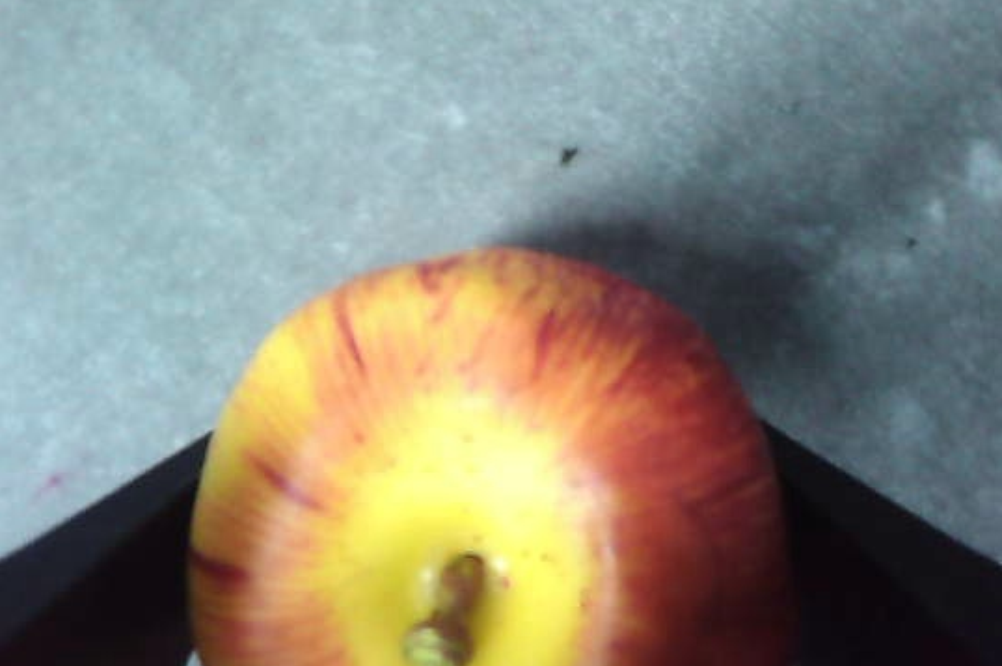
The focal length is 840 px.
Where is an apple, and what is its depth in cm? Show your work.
Position in the image: (487, 480)
Opposite edges: (203, 471), (773, 471)
Apparent size = 773 - 203 = 570 px
Actual size ≈ 5.8 cm
Distance from the camera = focal length * actual size / apparent size = 840 * 5.8 / 570 = 8.5 cm
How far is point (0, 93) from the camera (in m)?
0.155
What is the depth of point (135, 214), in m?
0.150
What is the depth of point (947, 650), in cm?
7.3
